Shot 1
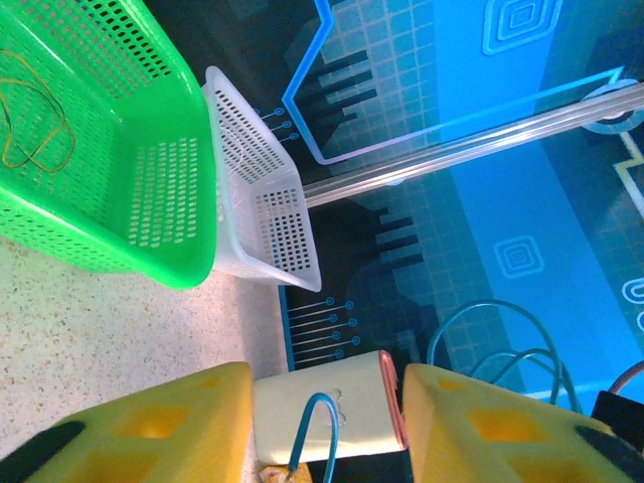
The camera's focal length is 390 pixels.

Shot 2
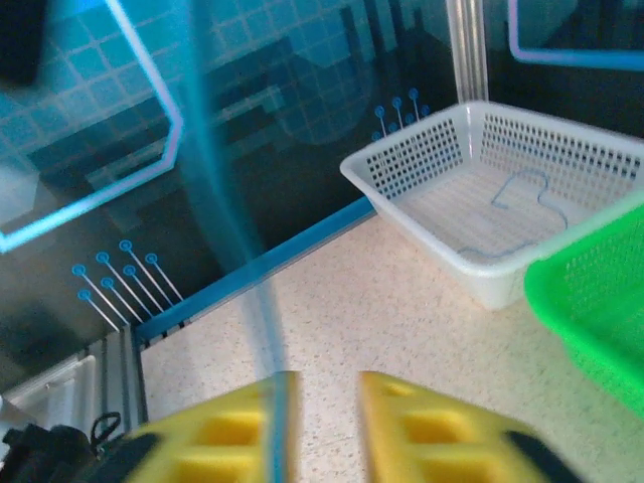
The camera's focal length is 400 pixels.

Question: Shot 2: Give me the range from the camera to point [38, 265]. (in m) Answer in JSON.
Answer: {"result_m": 0.543}

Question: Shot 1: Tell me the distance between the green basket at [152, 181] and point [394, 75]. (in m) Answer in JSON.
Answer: {"result_m": 0.444}

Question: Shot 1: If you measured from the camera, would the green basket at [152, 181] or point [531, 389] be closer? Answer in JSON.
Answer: {"result": "green basket at [152, 181]"}

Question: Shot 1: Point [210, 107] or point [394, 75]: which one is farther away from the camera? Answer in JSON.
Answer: {"result": "point [394, 75]"}

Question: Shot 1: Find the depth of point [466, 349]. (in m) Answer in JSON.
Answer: {"result_m": 0.722}

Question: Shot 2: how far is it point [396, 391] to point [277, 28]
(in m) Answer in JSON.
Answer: {"result_m": 0.583}

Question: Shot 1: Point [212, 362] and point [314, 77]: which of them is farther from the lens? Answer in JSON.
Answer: {"result": "point [314, 77]"}

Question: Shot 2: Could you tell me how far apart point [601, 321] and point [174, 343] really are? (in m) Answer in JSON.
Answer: {"result_m": 0.531}

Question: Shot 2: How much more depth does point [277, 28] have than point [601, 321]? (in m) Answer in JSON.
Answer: {"result_m": 0.161}

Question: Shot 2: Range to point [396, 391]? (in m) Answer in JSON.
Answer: {"result_m": 0.079}

